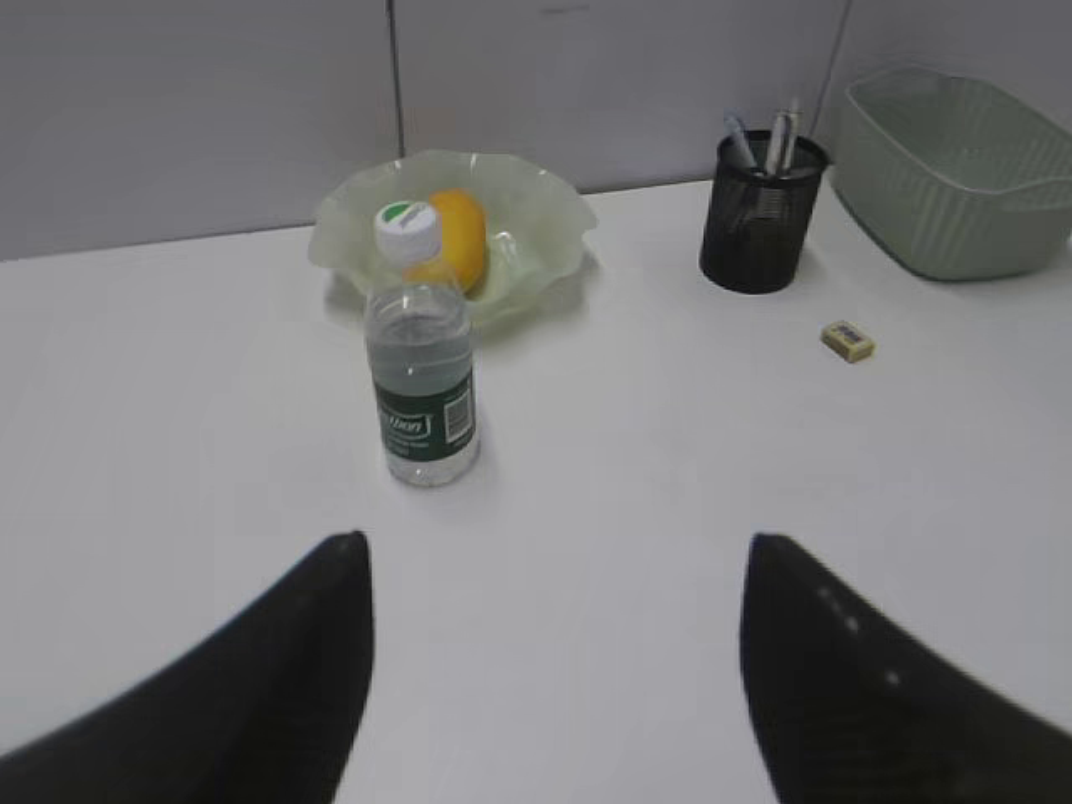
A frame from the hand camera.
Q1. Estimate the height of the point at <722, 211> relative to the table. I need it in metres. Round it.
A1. 0.06

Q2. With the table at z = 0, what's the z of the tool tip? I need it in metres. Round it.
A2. 0.28

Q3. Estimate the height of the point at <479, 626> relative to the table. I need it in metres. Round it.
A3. 0.00

